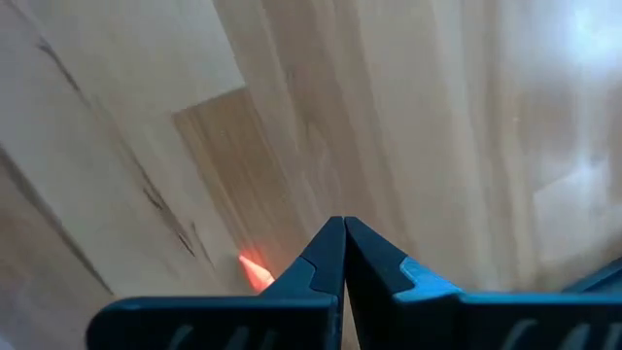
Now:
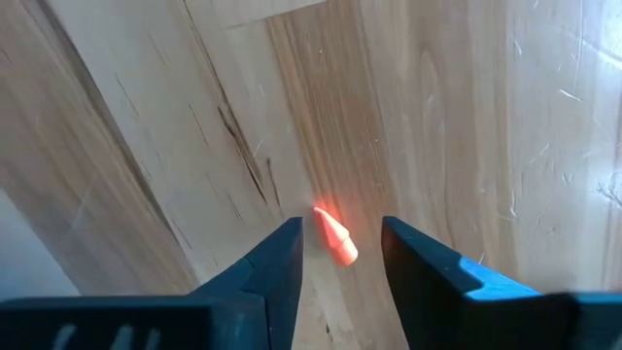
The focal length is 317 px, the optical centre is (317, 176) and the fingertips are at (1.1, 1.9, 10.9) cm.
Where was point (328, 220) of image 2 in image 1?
[250, 265]
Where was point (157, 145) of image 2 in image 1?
[92, 224]
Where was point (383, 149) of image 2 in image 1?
[290, 202]
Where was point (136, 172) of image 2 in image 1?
[71, 245]
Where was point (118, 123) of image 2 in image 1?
[52, 209]
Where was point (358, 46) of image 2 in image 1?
[253, 124]
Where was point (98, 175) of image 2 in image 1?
[39, 255]
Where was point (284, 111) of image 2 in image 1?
[199, 182]
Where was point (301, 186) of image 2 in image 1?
[226, 240]
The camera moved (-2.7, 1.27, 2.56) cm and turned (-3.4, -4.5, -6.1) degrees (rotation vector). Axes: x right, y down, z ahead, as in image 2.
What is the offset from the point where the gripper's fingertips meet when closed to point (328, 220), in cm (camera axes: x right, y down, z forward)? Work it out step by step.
In image 1: (250, 265)
Lens distortion: small
Without the rotation = (250, 265) rotated by (3.4, 4.5, 6.1) degrees = (269, 238)
Shift in x = 269 - 328 = -59 px
Pixels from centre = 269 - 317 = -48 px
Depth = (focal length * move right - pixels from centre * move ahead) / shift = (317 * (-2.7) - (-48) * 2.56) / (-59) = (-855.9 - (-122.88)) / (-59) = -733.02 / (-59) = 12.4 cm
Right of the camera = (x - centre x) * depth / focal length = (328 - 317) * 12.4 / 317 = 0.4 cm
Down from the camera = (y - centre y) * depth / focal length = (220 - 176) * 12.4 / 317 = 1.7 cm
Offset = (right, down, depth) - fingertips = (0.4, 1.7, 12.4) - (1.1, 1.9, 10.9) = (-0.7, -0.2, 1.5) cm
Between the fingers? maybe
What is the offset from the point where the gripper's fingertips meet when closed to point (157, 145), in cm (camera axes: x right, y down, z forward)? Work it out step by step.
In image 1: (92, 224)
Lens distortion: small
Without the rotation = (92, 224) rotated by (3.4, 4.5, 6.1) degrees = (126, 182)
Shift in y = 182 - 145 = 37 px
Pixels from centre = 182 - 176 = 6 px
Depth = (focal length * move down - pixels from centre * move ahead) / shift = (317 * 1.27 - 6 * 2.56) / 37 = (402.59 - 15.36) / 37 = 387.23 / 37 = 10.5 cm
Right of the camera = (x - centre x) * depth / focal length = (157 - 317) * 10.5 / 317 = -5.3 cm
Down from the camera = (y - centre y) * depth / focal length = (145 - 176) * 10.5 / 317 = -1.0 cm
Offset = (right, down, depth) - fingertips = (-5.3, -1.0, 10.5) - (1.1, 1.9, 10.9) = (-6.4, -2.9, -0.4) cm
Between the fingers? no
